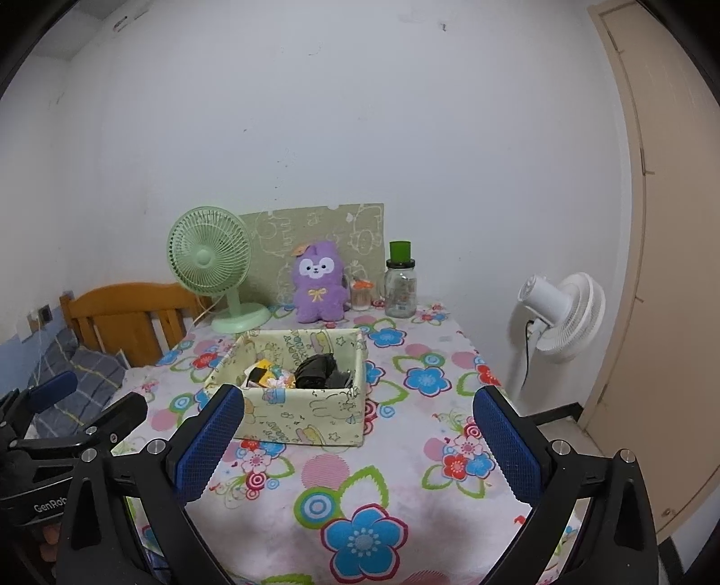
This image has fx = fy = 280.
Operator: From this vantage point, how far off is the spot at pixel [392, 105] in centimetres? Roughly is fine.
Robot: 61 centimetres, roughly.
Operator: Along the viewing direction, how far away is the spot at pixel [183, 381] in centimetres? Roughly is fine.
Robot: Its depth is about 45 centimetres.
Operator: Find the distance between the spot at pixel [255, 271] and the camera. Answer in centimetres. Roughly is fine.
Robot: About 78 centimetres.
Operator: How much distance lies between the spot at pixel [509, 339] and the spot at pixel [392, 105], point to point in centimetres? Roughly is fine.
Robot: Close to 85 centimetres.
